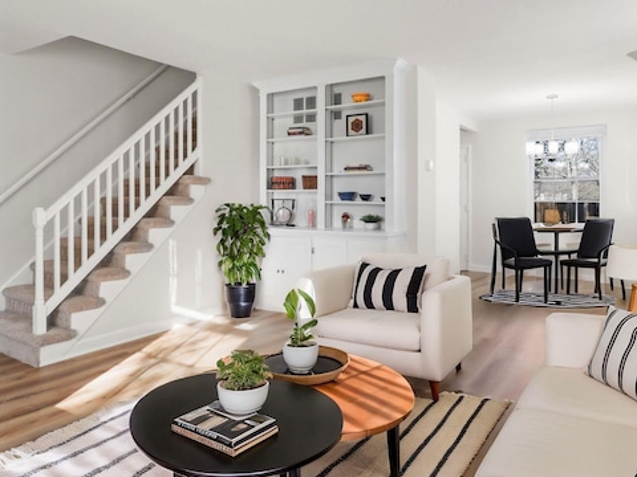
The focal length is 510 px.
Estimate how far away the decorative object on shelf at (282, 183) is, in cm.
563.5
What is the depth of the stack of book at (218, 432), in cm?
159.5
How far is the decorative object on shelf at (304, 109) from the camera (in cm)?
557.0
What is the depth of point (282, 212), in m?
5.703
